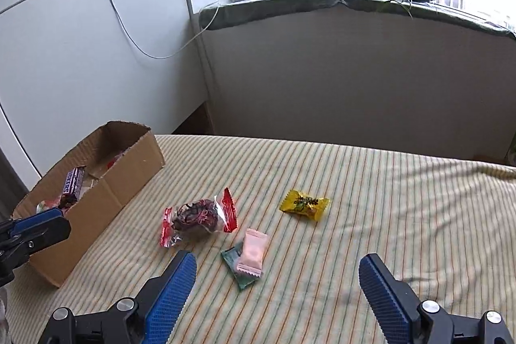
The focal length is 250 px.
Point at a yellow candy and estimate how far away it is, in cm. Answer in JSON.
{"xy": [297, 202], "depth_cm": 26.3}
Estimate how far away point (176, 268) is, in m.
0.092
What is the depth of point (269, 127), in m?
0.847
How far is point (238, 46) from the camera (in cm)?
66.6
